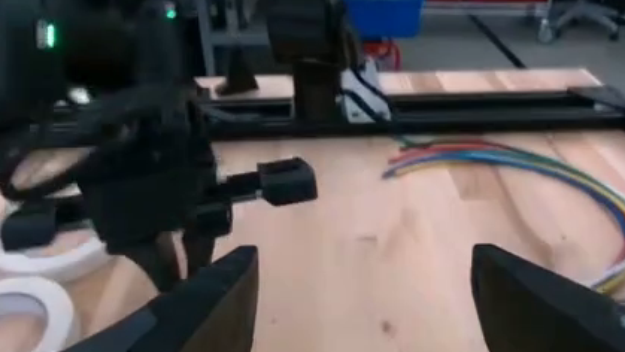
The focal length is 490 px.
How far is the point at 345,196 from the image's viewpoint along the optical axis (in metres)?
0.474

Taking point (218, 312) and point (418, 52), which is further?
point (418, 52)

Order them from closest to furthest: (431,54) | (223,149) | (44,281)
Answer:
(44,281) < (223,149) < (431,54)

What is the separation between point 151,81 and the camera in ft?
0.826

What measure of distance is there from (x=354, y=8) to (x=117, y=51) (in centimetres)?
236.3

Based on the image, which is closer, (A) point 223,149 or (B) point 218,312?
(B) point 218,312

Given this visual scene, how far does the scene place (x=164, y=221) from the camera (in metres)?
0.238

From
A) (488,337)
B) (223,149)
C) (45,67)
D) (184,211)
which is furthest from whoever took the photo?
(223,149)

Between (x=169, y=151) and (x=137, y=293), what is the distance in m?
0.186

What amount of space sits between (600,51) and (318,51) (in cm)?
330.9

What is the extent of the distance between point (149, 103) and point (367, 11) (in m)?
2.371

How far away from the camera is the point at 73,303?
0.370 meters

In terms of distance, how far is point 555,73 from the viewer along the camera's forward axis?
69.4 cm

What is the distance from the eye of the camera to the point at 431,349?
328mm

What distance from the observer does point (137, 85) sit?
24.8cm

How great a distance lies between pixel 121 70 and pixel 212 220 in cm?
9.9

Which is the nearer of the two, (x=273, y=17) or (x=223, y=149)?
(x=273, y=17)

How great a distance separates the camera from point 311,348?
332 mm

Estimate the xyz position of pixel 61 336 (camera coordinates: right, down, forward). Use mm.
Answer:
(-169, 108, 323)

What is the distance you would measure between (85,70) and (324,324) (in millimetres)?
230

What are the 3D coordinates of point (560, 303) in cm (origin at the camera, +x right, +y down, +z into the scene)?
(3.9, 2.0, 7.4)

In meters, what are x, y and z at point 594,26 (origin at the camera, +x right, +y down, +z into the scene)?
(2.102, -1.118, 3.549)

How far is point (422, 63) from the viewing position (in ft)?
9.865
